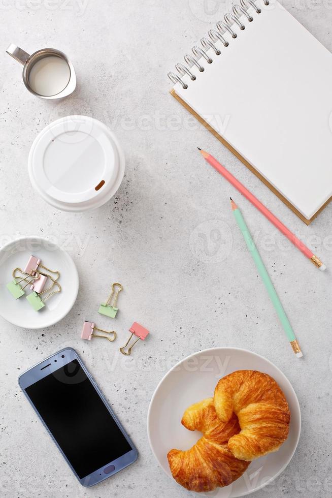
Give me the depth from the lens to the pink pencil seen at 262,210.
About 0.725 metres

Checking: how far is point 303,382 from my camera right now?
About 0.730 metres

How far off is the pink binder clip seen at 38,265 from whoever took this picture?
About 0.728 metres

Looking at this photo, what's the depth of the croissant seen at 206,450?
About 0.669 metres

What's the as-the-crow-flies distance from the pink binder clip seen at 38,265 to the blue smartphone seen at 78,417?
About 0.172 metres

